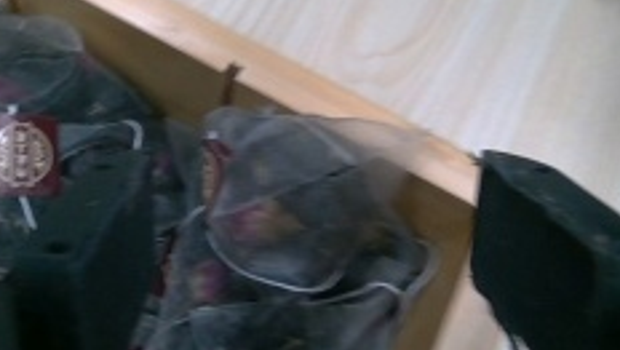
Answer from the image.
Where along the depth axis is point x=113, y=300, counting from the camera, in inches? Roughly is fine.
3
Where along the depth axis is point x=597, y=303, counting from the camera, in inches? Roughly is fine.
3
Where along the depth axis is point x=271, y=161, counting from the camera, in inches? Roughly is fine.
5
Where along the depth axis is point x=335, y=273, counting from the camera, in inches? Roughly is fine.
6
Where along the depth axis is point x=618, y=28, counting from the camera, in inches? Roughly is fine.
11
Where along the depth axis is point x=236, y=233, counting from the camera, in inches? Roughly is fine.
5
